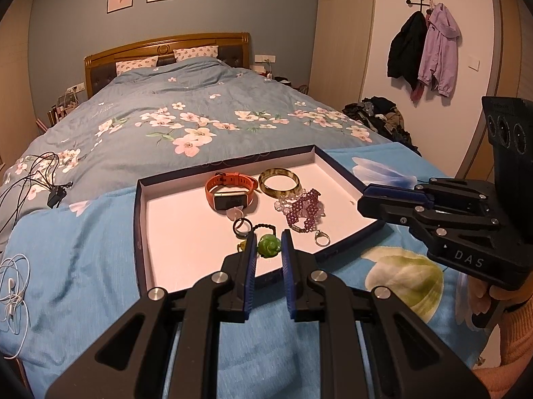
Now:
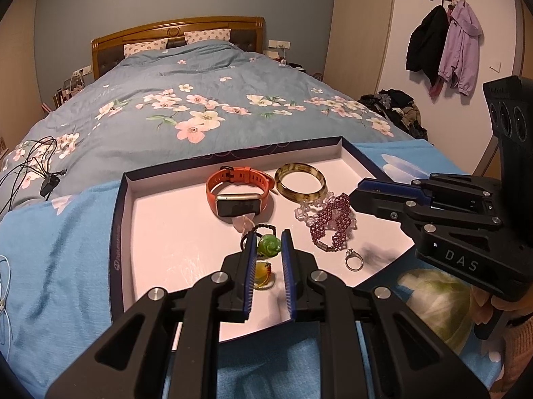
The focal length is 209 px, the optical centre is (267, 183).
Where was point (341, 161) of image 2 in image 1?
[315, 165]
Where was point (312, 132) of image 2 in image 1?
[294, 143]
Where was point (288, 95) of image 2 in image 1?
[273, 109]
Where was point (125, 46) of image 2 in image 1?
[117, 64]
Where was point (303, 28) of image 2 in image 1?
[287, 41]
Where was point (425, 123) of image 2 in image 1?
[408, 127]
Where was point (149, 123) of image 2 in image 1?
[149, 139]
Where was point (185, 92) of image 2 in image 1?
[178, 110]
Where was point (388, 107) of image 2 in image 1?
[371, 114]
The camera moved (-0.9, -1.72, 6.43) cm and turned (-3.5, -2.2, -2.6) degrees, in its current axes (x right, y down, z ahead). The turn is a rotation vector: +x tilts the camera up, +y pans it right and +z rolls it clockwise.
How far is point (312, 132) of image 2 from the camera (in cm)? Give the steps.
Same point in image 1: (294, 143)
Lens distortion: small
Without the rotation = (294, 143) rotated by (3.5, 2.2, 2.6) degrees = (305, 131)
Disparity in x = 305 - 312 = -7 px, too small to triangulate
Estimated depth ~ 53.2 cm
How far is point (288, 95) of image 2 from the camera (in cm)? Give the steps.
Same point in image 1: (273, 109)
Lens distortion: too large to triangulate
Estimated depth ~ 82.5 cm
